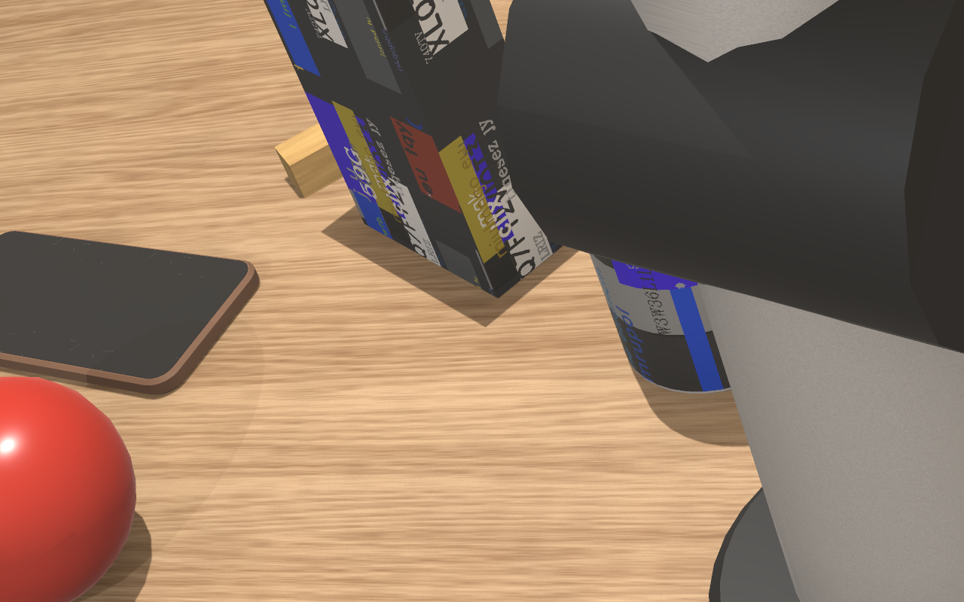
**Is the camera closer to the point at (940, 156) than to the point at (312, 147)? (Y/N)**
Y

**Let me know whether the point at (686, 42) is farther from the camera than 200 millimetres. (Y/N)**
Y

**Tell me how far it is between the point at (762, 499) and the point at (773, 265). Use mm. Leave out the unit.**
172

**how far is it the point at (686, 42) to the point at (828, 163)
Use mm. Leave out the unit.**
39

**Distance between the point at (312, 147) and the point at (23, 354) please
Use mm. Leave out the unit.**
141

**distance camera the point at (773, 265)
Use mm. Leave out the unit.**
382

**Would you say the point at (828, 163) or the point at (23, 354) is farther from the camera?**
point at (23, 354)

